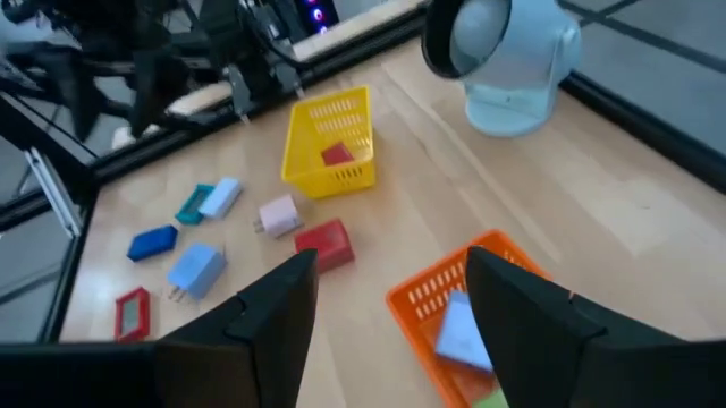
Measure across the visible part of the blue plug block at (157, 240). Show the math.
Actual size ≈ 6.7 cm
Edge pixels: (129, 250), (176, 234)
Size in pixels = √((176 − 129)² + (250 − 234)²) = 50 px
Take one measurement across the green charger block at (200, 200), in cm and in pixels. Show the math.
Actual size ≈ 6.5 cm
Edge pixels: (184, 223), (211, 185)
Size in pixels = √((211 − 184)² + (223 − 185)²) = 47 px
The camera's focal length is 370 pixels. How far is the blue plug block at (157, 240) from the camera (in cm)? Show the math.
Depth = focal length × actual size ÷ size in pixels = 370 × 6.7 ÷ 50 = 49.6 cm
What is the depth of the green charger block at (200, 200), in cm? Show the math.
Depth = focal length × actual size ÷ size in pixels = 370 × 6.5 ÷ 47 = 51.2 cm
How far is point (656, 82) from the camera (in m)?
1.574
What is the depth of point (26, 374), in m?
0.035
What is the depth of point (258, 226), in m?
0.476
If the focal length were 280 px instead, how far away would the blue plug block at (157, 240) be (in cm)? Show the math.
Depth = focal length × actual size ÷ size in pixels = 280 × 6.7 ÷ 50 = 37.5 cm
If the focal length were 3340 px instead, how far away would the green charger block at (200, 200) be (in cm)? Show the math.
Depth = focal length × actual size ÷ size in pixels = 3340 × 6.5 ÷ 47 = 461.9 cm
